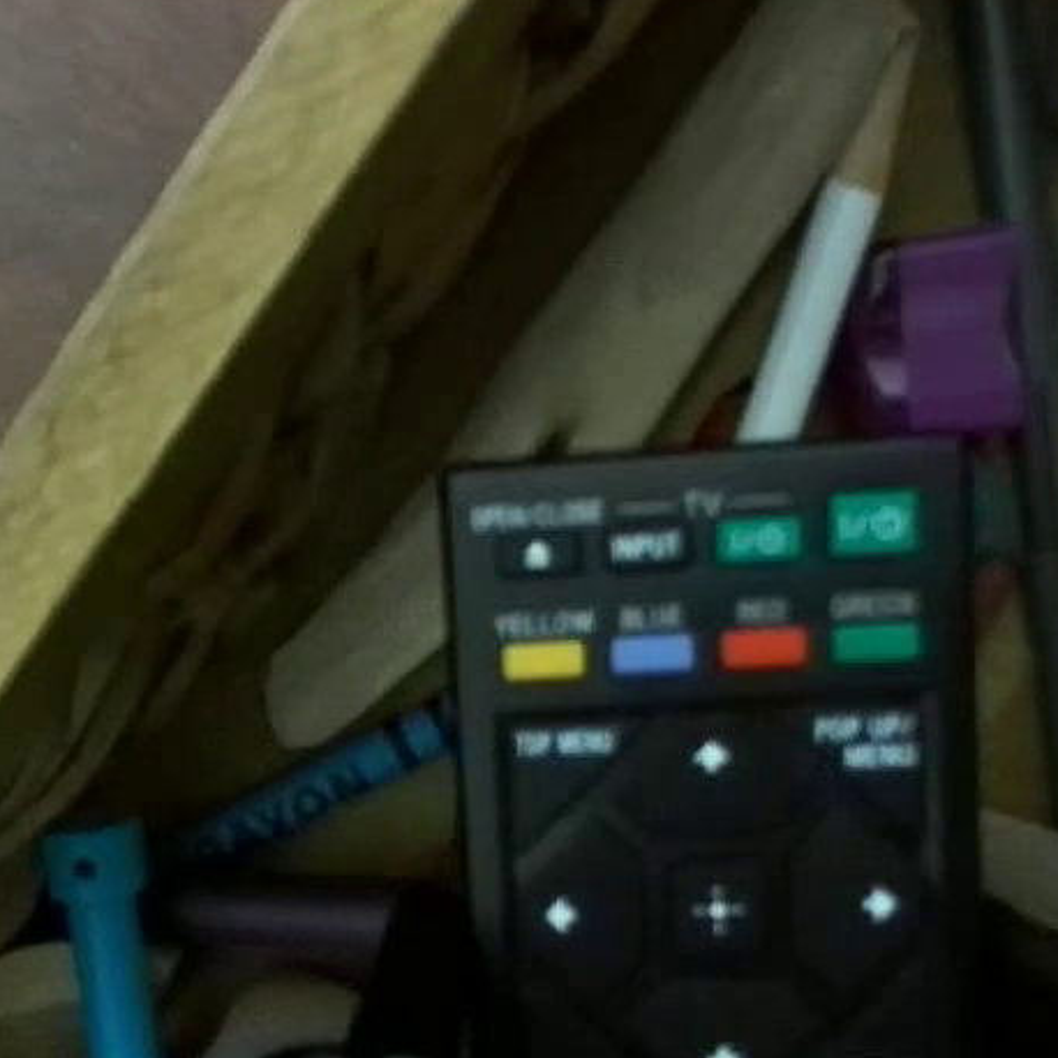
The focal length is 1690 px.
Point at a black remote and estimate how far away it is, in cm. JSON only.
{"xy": [717, 742], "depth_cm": 15.3}
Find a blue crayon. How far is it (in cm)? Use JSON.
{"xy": [410, 742], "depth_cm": 24.7}
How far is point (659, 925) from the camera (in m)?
0.155
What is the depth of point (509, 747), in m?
0.155
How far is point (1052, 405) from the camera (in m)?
0.227
